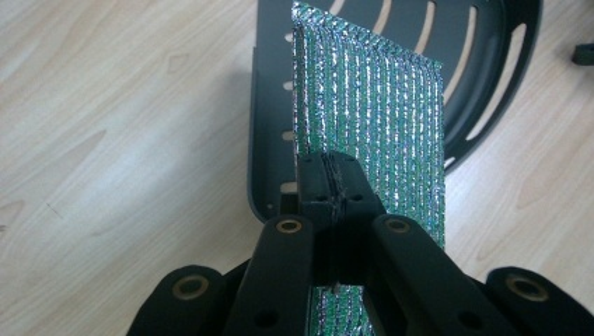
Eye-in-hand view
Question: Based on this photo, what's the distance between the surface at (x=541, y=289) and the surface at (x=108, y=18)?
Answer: 29.0 cm.

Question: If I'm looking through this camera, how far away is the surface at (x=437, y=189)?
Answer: 17.4 cm.

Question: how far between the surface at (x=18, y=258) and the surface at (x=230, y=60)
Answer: 20.2 cm.

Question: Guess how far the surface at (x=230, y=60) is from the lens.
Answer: 23.8 cm.

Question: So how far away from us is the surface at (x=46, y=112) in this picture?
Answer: 21.7 cm.

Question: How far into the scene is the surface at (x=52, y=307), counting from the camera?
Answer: 20.5 cm.

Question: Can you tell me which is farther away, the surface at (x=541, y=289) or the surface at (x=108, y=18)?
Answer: The surface at (x=108, y=18).

